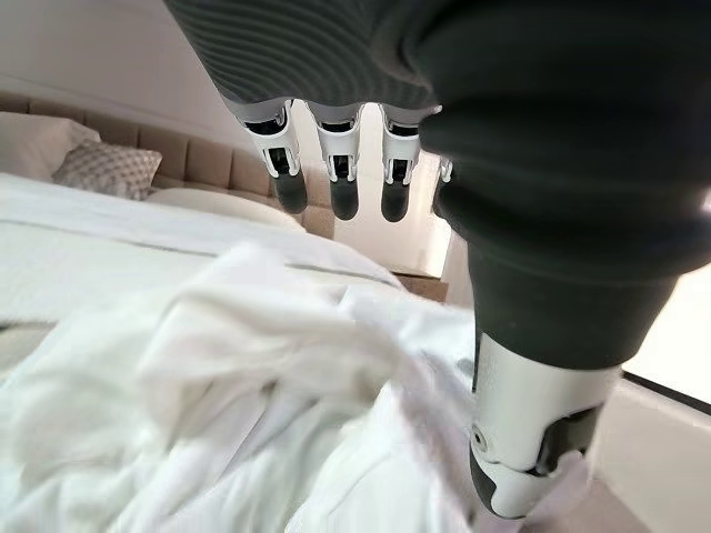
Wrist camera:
Input: Let me know the depth of pixel (341, 124).
Output: 14.5cm.
Input: Calculate the distance from pixel (573, 211) to pixel (322, 506).
Output: 11.7cm.
Input: What's the distance from my viewpoint to pixel (388, 202)?
Output: 17.9cm.
Input: Which of these two is further from the camera: pixel (403, 462), pixel (528, 399)?
Output: Pixel (403, 462).
Input: What's farther from the viewpoint: pixel (590, 71) or pixel (322, 506)?
Output: Pixel (322, 506).
Input: Can you tell how far pixel (573, 211) is from the camera?
Output: 5.2cm.
